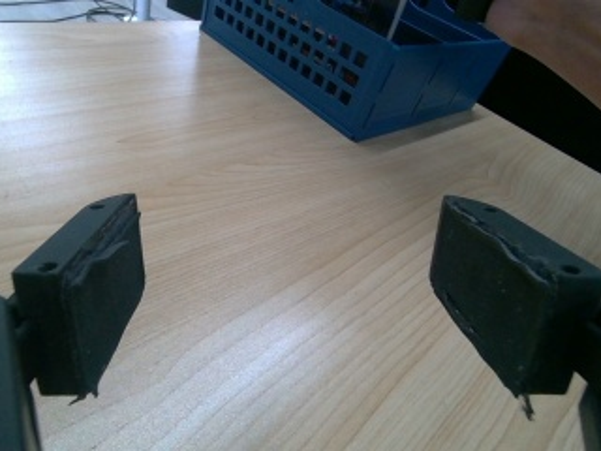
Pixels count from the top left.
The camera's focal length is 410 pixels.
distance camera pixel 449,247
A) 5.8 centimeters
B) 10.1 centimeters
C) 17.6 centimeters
B)
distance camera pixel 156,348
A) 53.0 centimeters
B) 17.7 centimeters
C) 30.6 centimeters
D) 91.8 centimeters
B)
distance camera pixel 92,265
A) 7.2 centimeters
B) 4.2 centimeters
A)
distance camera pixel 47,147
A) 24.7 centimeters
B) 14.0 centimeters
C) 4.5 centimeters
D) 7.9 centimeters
A)
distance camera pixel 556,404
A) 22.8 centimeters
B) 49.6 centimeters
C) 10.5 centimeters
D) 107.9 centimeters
A)
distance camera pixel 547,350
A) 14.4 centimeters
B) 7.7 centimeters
B)
